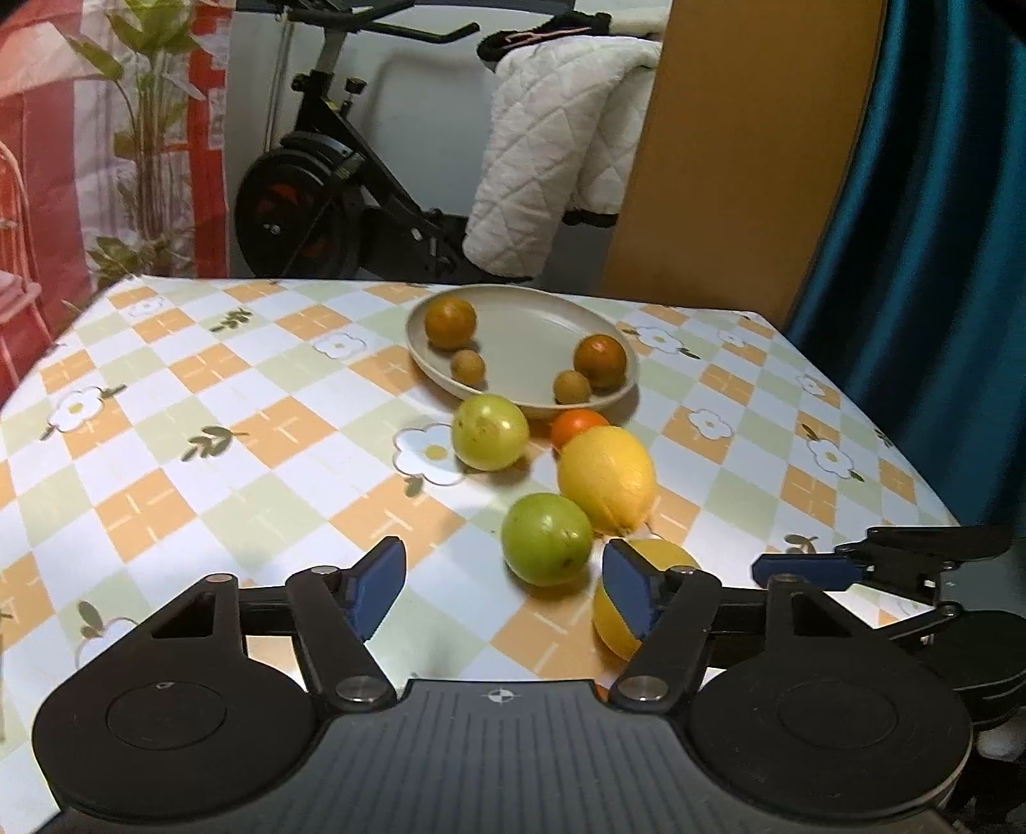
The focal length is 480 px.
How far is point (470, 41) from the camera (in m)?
0.977
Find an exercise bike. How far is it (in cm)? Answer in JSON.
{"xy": [301, 201], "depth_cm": 108.3}
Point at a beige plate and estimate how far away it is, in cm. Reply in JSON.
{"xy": [529, 331], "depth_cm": 44.0}
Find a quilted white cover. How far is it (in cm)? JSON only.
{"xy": [571, 99], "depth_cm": 65.9}
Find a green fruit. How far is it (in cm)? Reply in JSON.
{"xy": [546, 534], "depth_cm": 22.4}
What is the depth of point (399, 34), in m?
0.943
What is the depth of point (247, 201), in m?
1.133
